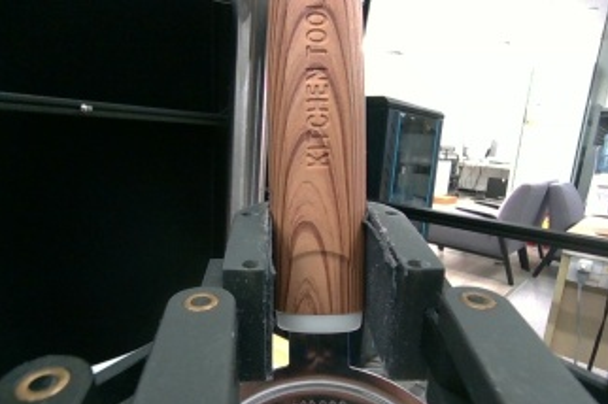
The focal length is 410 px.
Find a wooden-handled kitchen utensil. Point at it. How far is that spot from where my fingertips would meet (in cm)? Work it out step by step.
Where the fingertips would meet: at (324, 250), depth ~ 11.2 cm
Wooden-handled kitchen utensil: at (316, 161), depth ~ 9.8 cm
Forward = object depth - fingertip depth = 9.8 - 11.2 = -1.4 cm
Right of the fingertips ~ -0.3 cm
Down from the fingertips ~ -2.2 cm
Total distance = sqrt(forward**2 + right**2 + down**2) = sqrt((-1.4)**2 + (-0.3)**2 + (-2.2)**2) = 2.6 cm
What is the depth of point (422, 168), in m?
1.903
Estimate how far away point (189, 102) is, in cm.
127.0
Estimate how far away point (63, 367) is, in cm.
6.0
